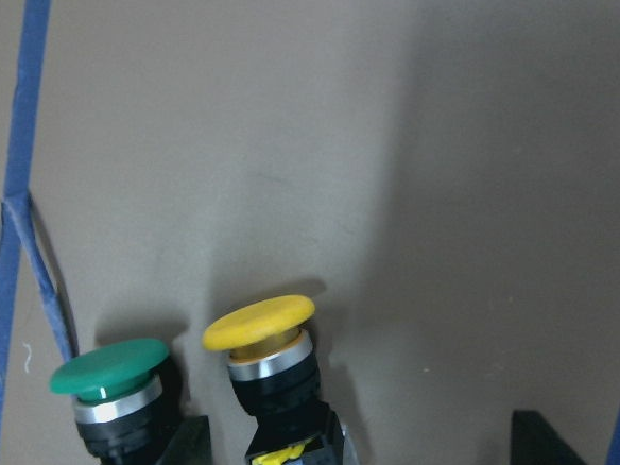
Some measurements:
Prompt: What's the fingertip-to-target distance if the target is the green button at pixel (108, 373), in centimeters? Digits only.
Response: 8.1

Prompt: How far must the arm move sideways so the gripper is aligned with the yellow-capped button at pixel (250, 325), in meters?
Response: 0.034 left

